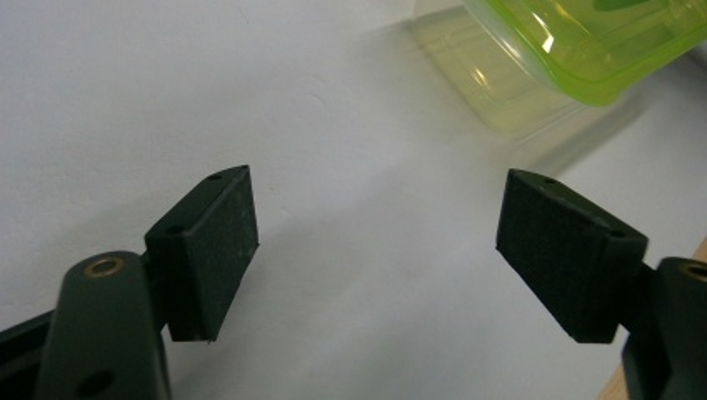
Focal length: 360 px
- How much distance separates the camera from the surface at (150, 112)? Tell me briefly.
- The camera depth at the surface at (150, 112) is 131 millimeters.
- What's the distance to the surface at (552, 205) from the camera position? Answer in a sentence.
- The z-distance from the camera to the surface at (552, 205) is 85 millimeters.
- distance camera the surface at (252, 222)
Answer in a sentence.
- Seen from the camera, the surface at (252, 222) lies at a depth of 102 millimeters.
